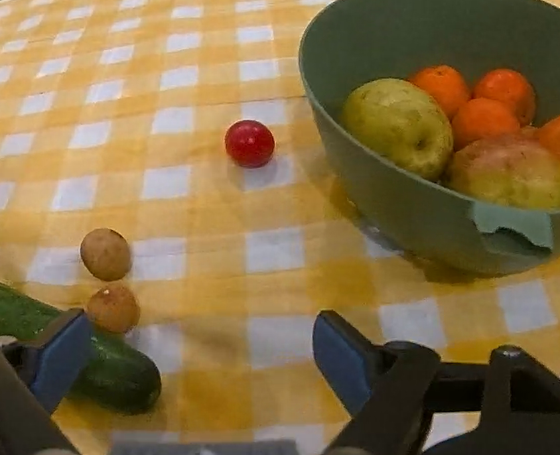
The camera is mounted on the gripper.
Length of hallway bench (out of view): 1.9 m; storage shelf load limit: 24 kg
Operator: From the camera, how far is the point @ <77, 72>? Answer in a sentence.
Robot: It's roughly 400 millimeters from the lens.
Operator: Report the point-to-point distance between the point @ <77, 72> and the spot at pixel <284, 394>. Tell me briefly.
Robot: Around 334 millimeters.
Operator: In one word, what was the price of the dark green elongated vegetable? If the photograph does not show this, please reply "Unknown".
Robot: Unknown
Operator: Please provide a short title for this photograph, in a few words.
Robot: Produce on a Tablecloth
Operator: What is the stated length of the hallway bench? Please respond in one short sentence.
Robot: The stated length of the hallway bench is 1.9 m.
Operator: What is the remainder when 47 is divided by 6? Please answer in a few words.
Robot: The remainder is five
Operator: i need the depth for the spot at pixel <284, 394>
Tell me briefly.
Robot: 217 millimeters, roughly.
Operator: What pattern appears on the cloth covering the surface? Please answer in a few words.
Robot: Yellow and white checks
